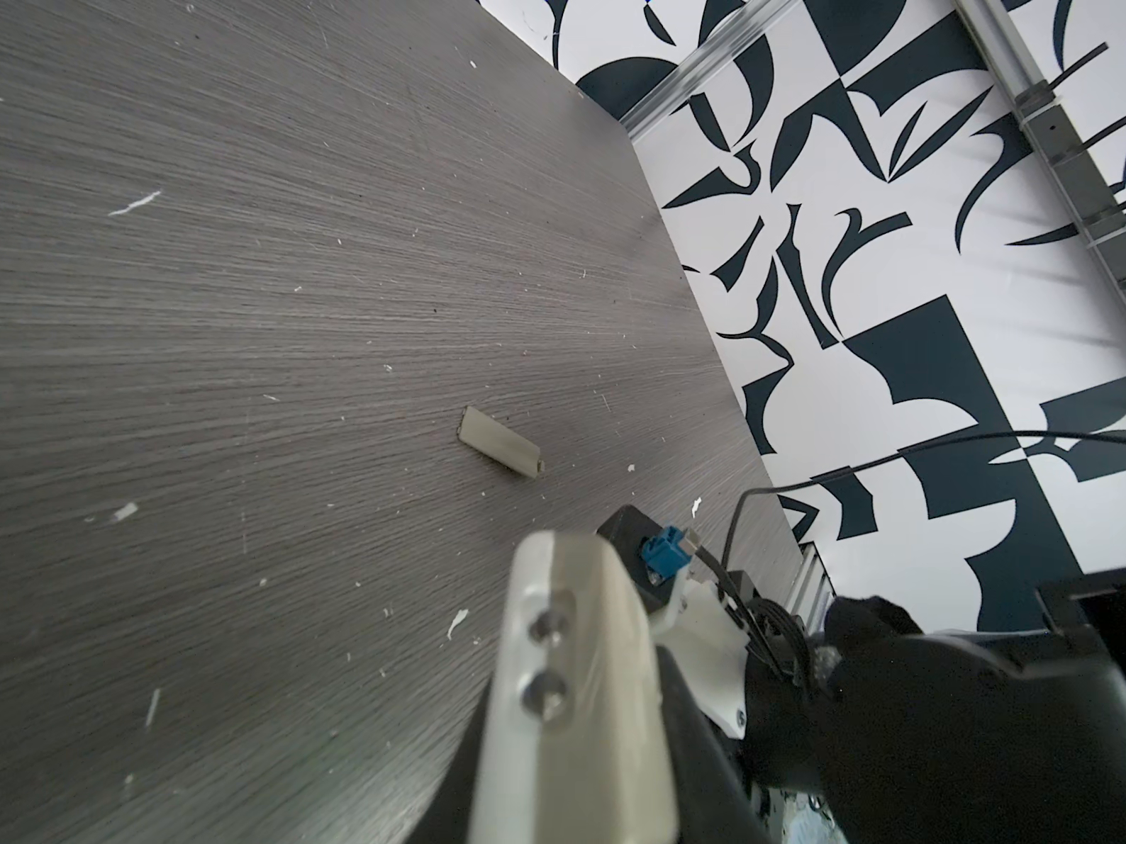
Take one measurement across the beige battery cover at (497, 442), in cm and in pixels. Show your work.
Real size ~ 6.0 cm
Edges: (461, 420), (543, 470)
Size in pixels = sqrt((543 - 461)**2 + (470 - 420)**2) = 96 px
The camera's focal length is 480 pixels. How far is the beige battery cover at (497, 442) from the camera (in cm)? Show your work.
Depth = focal length * real size / size in pixels = 480 * 6.0 / 96 = 30.0 cm
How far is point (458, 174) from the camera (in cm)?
37.1
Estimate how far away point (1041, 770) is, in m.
0.103
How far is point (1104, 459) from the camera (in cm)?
56.8
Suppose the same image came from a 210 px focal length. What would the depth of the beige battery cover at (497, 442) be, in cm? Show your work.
Depth = focal length * real size / size in pixels = 210 * 6.0 / 96 = 13.1 cm
